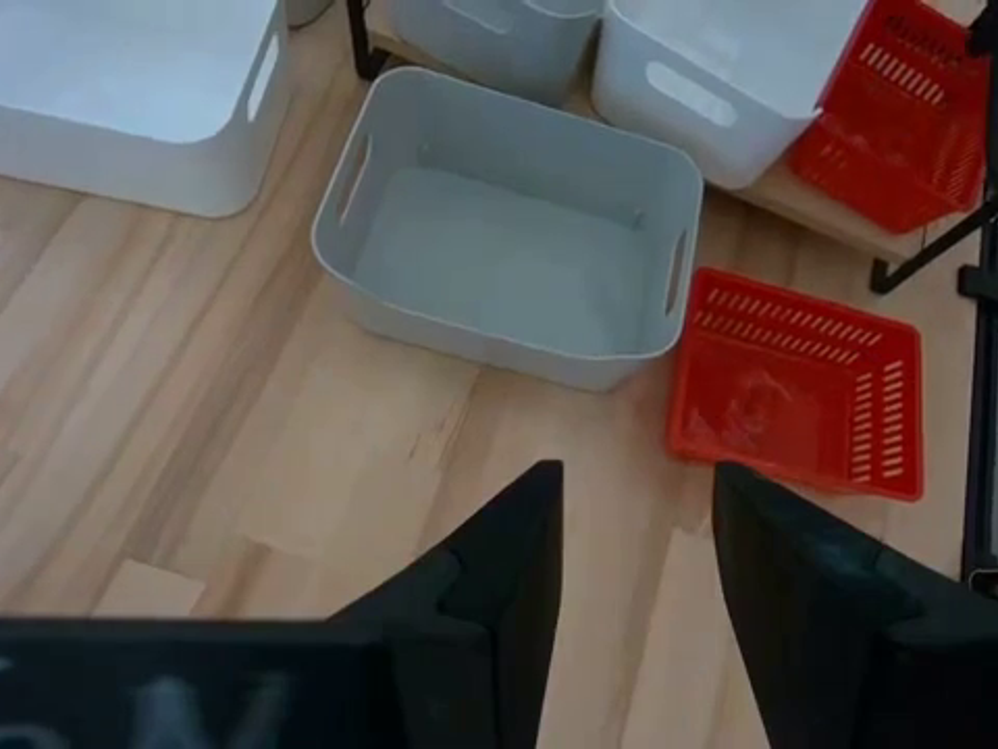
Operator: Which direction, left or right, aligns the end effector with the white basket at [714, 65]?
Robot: Right
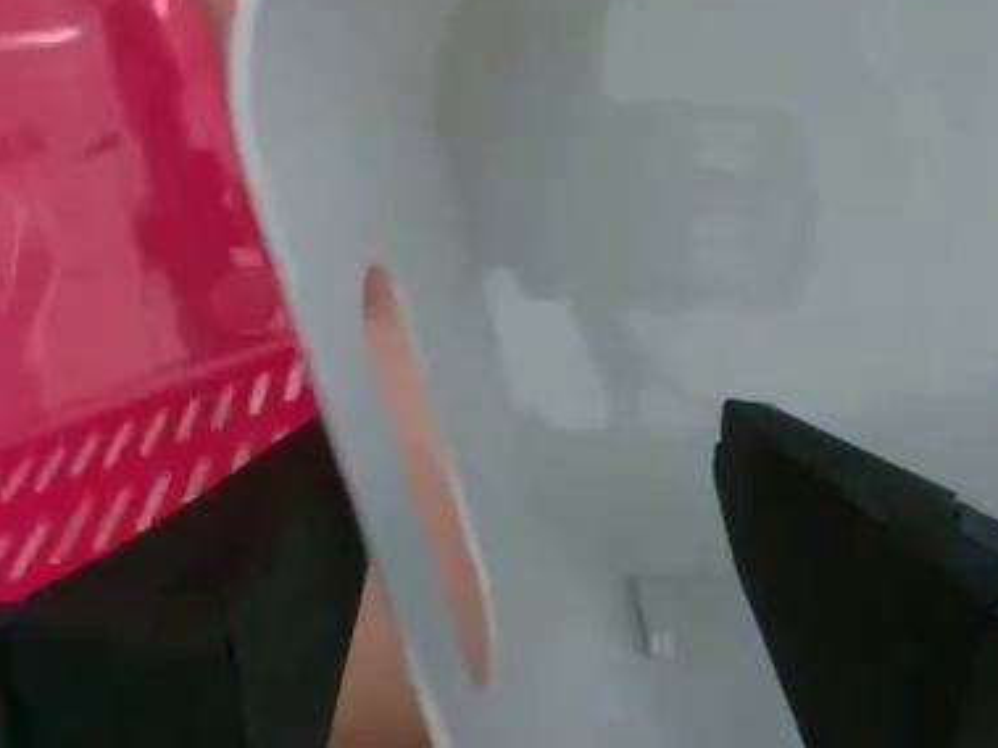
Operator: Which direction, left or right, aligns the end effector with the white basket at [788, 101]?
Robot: Right
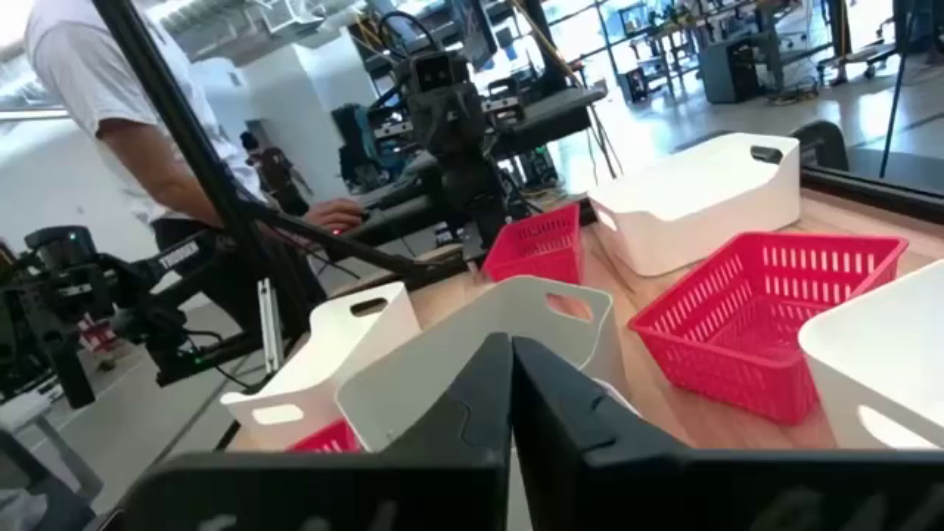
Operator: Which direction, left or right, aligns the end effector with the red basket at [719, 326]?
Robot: Right
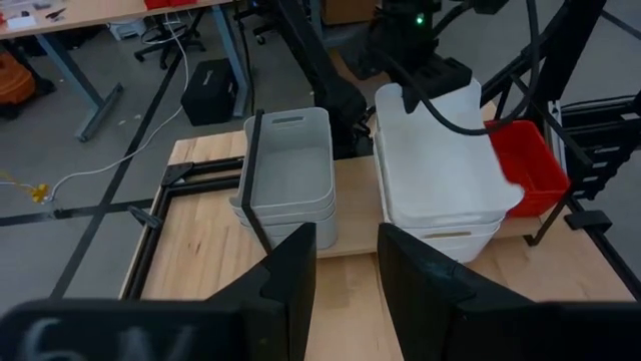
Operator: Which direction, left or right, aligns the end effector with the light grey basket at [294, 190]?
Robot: Left
